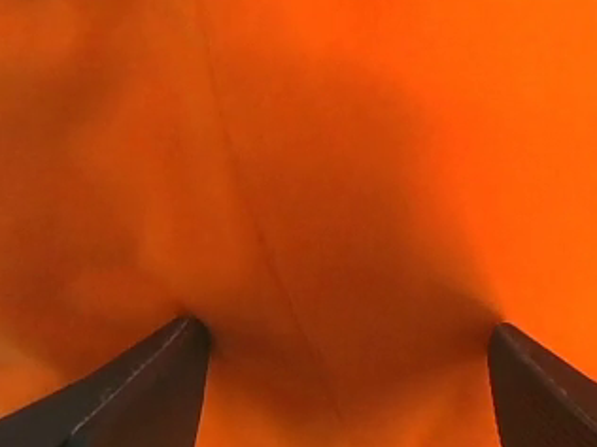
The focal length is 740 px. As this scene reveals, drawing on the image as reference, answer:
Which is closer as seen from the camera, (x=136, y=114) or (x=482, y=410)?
(x=136, y=114)

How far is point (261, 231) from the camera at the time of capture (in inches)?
5.52

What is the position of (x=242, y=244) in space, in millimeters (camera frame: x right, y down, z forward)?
(-10, 4, 141)

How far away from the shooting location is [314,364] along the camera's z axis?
15.1cm

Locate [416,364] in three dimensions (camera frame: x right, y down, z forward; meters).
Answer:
(0.025, 0.029, 0.152)

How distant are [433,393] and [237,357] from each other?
0.138 ft

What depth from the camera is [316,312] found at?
14.6 centimetres

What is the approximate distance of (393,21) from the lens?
5.07 inches

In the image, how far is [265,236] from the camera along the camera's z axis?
140 millimetres

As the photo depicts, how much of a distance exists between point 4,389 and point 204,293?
0.045 m

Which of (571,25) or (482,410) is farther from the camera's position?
(482,410)

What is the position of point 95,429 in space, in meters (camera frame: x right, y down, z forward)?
(-0.025, 0.025, 0.091)

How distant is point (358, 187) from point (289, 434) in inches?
2.21

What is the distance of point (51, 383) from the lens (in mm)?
149

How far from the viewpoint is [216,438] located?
155mm

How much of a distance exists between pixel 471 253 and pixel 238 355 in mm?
51

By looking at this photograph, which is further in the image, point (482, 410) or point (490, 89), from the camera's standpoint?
point (482, 410)

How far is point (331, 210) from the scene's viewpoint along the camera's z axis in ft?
0.456

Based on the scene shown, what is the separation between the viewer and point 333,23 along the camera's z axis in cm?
12.8

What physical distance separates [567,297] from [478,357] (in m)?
0.022
